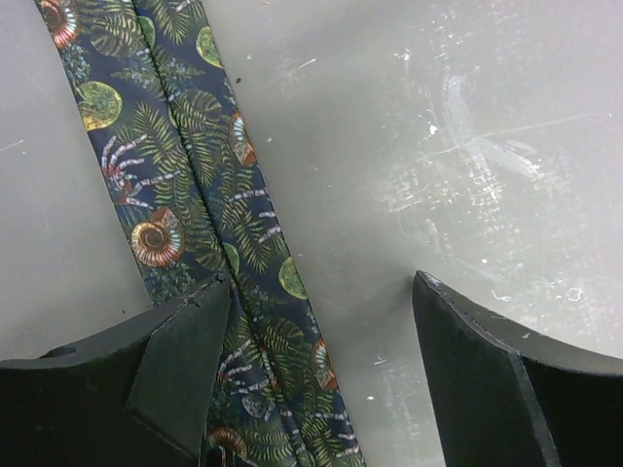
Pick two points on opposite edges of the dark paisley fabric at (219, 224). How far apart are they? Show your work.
Physical span ≈ 5.2 cm
Edges: (135, 257), (271, 205)
Span in pixels = √((271 - 135)² + (257 - 205)²) = 146 px
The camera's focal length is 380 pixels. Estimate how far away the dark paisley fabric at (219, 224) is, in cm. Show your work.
Distance from the camera = focal length × physical span / span in pixels = 380 × 5.2 / 146 = 13.5 cm
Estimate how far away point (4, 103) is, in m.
0.157
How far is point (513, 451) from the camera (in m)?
0.072
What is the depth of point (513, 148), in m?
0.143
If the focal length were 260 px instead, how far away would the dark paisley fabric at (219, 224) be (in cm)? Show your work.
Distance from the camera = focal length × physical span / span in pixels = 260 × 5.2 / 146 = 9.3 cm
